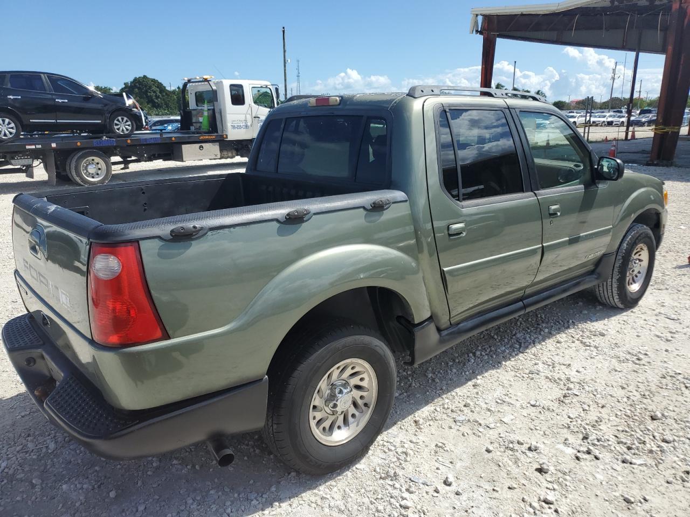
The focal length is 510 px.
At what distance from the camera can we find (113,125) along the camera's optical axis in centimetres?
1469

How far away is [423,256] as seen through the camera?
9.07ft

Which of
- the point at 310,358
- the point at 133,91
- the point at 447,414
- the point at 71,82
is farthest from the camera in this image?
the point at 133,91

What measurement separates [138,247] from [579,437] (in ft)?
8.43

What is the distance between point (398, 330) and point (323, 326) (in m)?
0.62

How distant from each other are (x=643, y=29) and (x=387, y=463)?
23.7 meters

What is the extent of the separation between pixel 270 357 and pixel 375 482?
935 mm

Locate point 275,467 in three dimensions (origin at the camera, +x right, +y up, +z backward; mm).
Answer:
(-369, -1115, -2715)

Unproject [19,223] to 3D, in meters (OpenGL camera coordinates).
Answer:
(-1.72, 0.18, -2.69)

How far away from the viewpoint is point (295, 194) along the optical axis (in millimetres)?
3434

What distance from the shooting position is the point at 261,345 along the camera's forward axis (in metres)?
2.19

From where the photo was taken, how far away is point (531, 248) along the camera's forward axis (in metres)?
3.42

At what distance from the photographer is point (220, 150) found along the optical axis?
15766 millimetres

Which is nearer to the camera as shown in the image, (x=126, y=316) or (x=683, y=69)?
(x=126, y=316)

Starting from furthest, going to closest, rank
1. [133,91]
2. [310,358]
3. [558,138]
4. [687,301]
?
[133,91]
[687,301]
[558,138]
[310,358]

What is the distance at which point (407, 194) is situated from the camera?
271 cm

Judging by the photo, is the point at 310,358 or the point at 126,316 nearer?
the point at 126,316

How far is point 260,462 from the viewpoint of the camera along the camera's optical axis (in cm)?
275

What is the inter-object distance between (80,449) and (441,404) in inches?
84.5

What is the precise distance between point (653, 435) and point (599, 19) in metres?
19.6

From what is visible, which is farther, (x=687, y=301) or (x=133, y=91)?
(x=133, y=91)

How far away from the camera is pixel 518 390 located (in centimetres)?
342

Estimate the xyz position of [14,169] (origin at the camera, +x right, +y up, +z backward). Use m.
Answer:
(-8.10, 2.18, -12.52)
